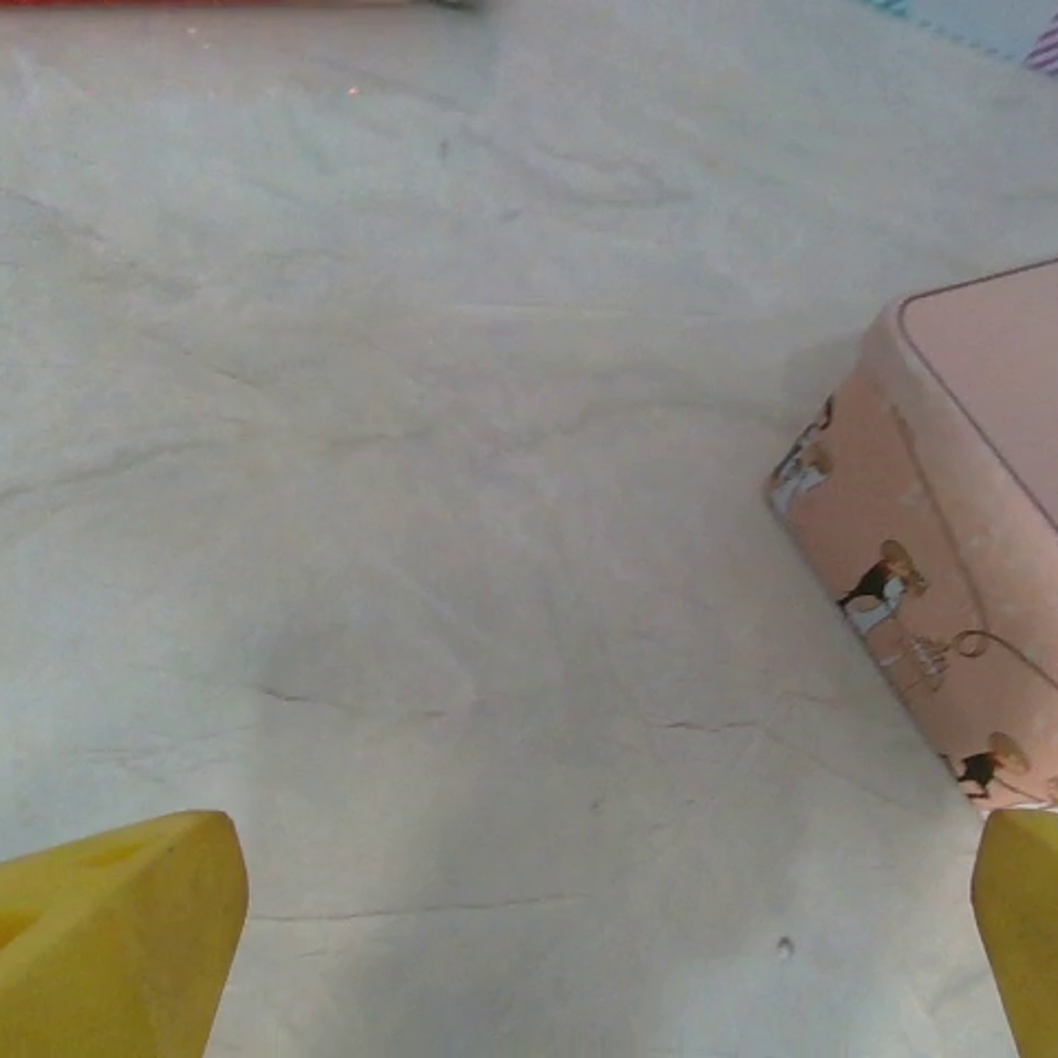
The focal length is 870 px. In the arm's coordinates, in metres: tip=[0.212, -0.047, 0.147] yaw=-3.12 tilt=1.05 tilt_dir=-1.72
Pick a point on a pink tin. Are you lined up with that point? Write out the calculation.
Pink tin: pixel (1052, 494)
Where the gripper would land, going straight down: (445, 979)
Offset right in the image ≈ 0.129 m
Offset up in the image ≈ 0.102 m
Image right, in the arm's axes = (cos(yaw), sin(yaw)) = (cos(-3.12), sin(-3.12)) = (-1.000, -0.022)
Image up, in the arm's axes = (-sin(yaw), cos(yaw)) = (0.022, -1.000)
Move = offset right * image right + offset up * image up = 0.129 * (-1.000, -0.022) + 0.102 * (0.022, -1.000) = (-0.127, -0.105) m
New position = tip + move = (0.212, -0.047) + (-0.127, -0.105) = (0.085, -0.152) m
Distance to move = sqrt((-0.127)^2 + (-0.105)^2) = 0.165 m
Lined up (within 0.02 m)? 0.165 >= 0.02, so no
